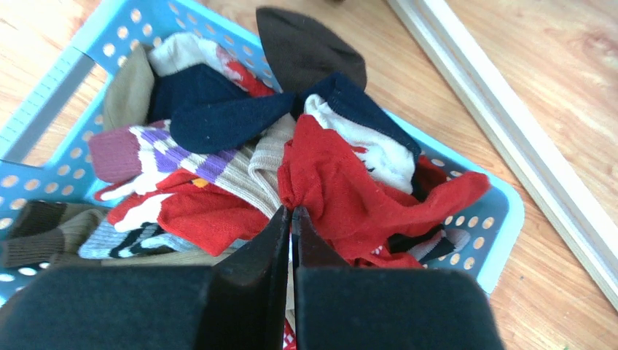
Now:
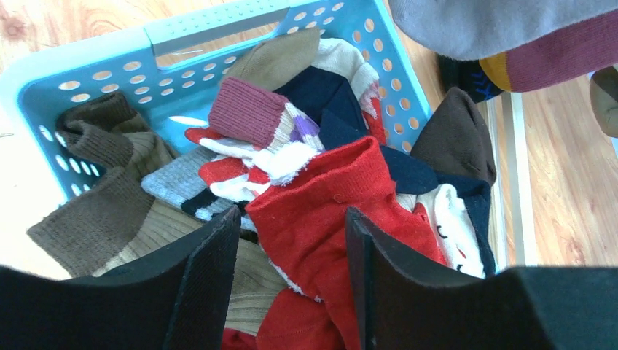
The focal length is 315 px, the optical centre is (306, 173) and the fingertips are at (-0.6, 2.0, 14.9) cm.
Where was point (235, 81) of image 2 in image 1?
[95, 137]
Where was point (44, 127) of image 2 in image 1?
out of view
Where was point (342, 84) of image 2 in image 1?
[201, 70]
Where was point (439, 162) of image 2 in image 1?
[301, 81]
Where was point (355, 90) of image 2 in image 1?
[214, 66]
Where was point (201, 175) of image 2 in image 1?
[110, 223]
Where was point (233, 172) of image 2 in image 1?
[131, 206]
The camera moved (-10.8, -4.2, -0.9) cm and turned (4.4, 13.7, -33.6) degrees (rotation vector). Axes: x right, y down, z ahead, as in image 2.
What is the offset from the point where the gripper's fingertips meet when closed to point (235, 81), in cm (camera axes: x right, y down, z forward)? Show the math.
Match in image 1: (95, 137)
Lens distortion: small
Without the rotation = (95, 137) rotated by (-4.4, -13.7, 33.6) degrees = (38, 1)
Disparity in x = 38 - 235 = -197 px
Pixels from centre = 38 - 306 = -268 px
Depth = (focal length * move right - pixels from centre * move ahead) / disparity = (315 * (-10.8) - (-268) * (-0.9)) / (-197) = (-3402 - 241.2) / (-197) = -3643.2 / (-197) = 18.5 cm
Right of the camera = (x - centre x) * depth / focal length = (235 - 306) * 18.5 / 315 = -4.2 cm
Down from the camera = (y - centre y) * depth / focal length = (81 - 173) * 18.5 / 315 = -5.4 cm
Offset = (right, down, depth) - fingertips = (-4.2, -5.4, 18.5) - (-0.6, 2.0, 14.9) = (-3.6, -7.4, 3.6) cm
Between the fingers? no
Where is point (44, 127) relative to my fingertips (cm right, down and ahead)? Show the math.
Match in image 1: out of view, so can't triangulate
Estimated depth ≈ 14.2 cm
Right of the camera ≈ -12.0 cm
Down from the camera ≈ -2.1 cm
Offset = (right, down, depth) - fingertips = (-12.0, -2.1, 14.2) - (-0.6, 2.0, 14.9) = (-11.4, -4.1, -0.7) cm
Between the fingers? no
